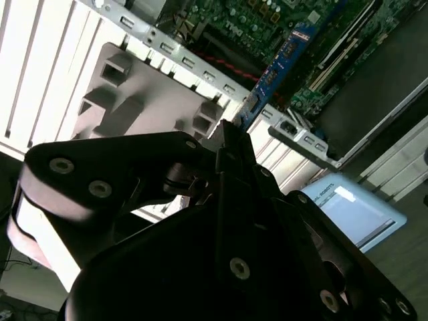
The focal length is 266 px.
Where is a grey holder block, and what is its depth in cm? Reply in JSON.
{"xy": [148, 100], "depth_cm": 42.4}
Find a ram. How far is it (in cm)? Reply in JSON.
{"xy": [284, 53], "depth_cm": 14.9}
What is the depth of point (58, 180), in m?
0.071
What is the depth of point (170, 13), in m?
0.281
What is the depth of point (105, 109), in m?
0.394
